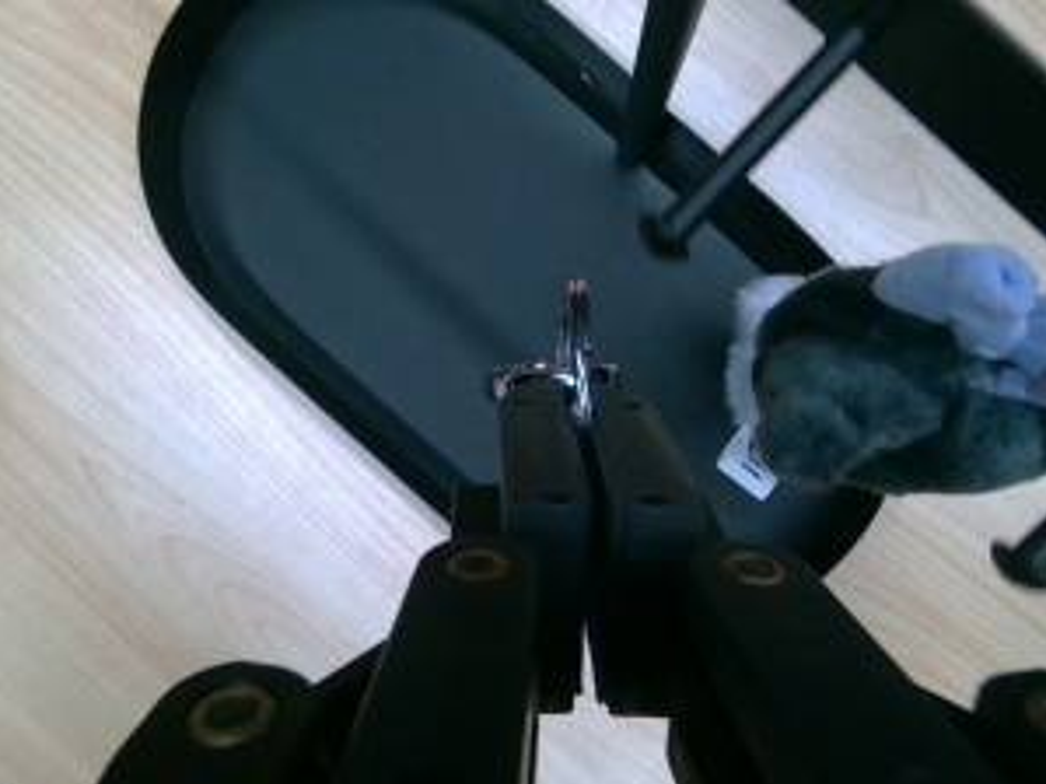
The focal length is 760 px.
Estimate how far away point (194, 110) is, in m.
0.289
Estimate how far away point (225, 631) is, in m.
0.307
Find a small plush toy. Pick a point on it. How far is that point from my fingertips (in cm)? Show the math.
Where the fingertips would meet: at (566, 464), depth ≈ 11.2 cm
Small plush toy: at (911, 362), depth ≈ 13.9 cm
Forward = object depth - fingertip depth = 13.9 - 11.2 = 2.7 cm
Right of the fingertips ≈ 6.5 cm
Down from the fingertips ≈ -1.7 cm
Total distance = √(forward² + right² + down²) = √(2.7² + 6.5² + (-1.7)²) = 7.2 cm
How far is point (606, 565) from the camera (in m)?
0.079
